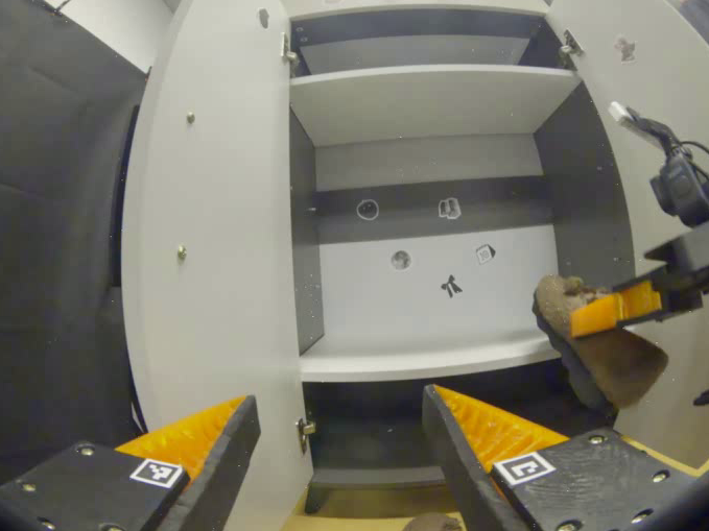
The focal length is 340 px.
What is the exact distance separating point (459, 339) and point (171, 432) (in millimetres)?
553

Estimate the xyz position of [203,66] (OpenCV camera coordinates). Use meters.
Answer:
(-0.116, -0.174, 0.196)

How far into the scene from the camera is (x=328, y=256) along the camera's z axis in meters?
0.634

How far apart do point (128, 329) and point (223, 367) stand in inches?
3.78

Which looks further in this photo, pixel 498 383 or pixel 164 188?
pixel 498 383

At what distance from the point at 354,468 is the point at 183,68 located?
56.2cm

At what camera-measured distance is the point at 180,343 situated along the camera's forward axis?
0.576ft

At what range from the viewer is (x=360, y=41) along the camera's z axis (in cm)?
51.5

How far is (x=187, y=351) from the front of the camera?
182 millimetres

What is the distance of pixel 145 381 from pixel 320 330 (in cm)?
46.6

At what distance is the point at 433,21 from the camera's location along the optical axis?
0.458 m

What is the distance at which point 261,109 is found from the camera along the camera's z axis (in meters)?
0.326

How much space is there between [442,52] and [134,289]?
735 millimetres

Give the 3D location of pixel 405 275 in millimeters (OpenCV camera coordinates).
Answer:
(96, 23, 618)

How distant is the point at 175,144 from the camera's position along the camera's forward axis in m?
0.176

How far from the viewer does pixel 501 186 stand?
61.4cm

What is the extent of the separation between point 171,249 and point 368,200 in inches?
19.59

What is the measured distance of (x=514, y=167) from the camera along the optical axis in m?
0.615

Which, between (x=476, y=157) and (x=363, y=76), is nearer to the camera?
(x=363, y=76)

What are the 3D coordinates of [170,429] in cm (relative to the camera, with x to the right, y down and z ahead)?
(-7.1, 7.8, 10.5)

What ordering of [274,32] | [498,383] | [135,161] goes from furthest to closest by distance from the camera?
[498,383], [274,32], [135,161]

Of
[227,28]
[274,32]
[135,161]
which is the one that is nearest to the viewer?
[135,161]

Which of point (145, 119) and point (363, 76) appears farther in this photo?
point (363, 76)
